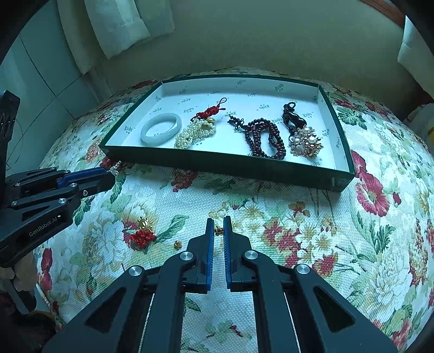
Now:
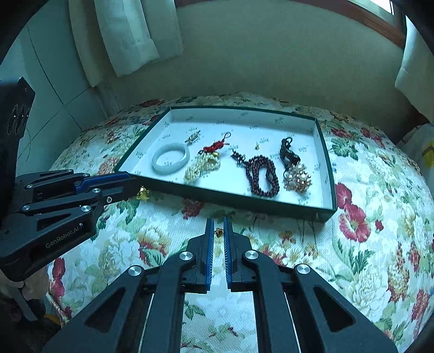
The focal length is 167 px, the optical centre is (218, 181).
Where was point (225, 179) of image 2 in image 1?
[222, 145]
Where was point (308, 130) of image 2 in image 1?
[311, 98]
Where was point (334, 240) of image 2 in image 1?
[353, 213]
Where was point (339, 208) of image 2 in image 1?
[355, 176]
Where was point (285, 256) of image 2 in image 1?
[298, 232]
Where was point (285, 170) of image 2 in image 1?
[290, 135]
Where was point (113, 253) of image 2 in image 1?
[96, 238]
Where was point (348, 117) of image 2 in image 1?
[352, 91]
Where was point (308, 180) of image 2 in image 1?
[318, 143]
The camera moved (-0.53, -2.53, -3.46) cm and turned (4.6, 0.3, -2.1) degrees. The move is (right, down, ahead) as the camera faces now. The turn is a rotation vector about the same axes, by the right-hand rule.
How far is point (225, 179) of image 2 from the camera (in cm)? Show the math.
In image 1: (222, 145)
Lens distortion: small
Corrected for the turn = (222, 145) rotated by (-4.6, -0.3, 2.1) degrees = (222, 159)
Disparity in y = 159 - 179 = -20 px
Pixels from centre = 159 - 181 = -22 px
Depth = (focal length × move down - pixels from centre × move ahead) / disparity = (167 × (-2.53) - (-22) × (-3.46)) / (-20) = (-422.51 - 76.12) / (-20) = -498.63 / (-20) = 24.9 cm
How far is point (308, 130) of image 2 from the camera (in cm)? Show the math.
In image 1: (311, 98)
Lens distortion: too large to triangulate
Depth by eye ≈ 29.7 cm
